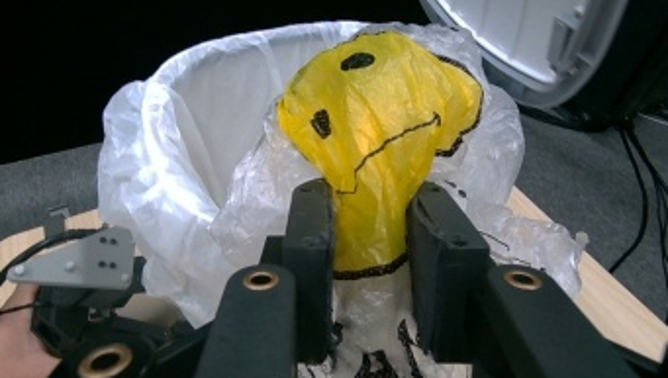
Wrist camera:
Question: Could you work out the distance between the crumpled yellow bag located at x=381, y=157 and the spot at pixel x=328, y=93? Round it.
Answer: 2 centimetres

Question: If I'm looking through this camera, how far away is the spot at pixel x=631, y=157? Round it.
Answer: 160 centimetres

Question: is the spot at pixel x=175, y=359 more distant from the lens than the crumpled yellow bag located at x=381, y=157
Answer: no

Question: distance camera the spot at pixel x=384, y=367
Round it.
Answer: 10 centimetres

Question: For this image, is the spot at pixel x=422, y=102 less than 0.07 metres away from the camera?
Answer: no

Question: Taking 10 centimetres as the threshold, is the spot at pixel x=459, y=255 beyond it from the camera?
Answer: no

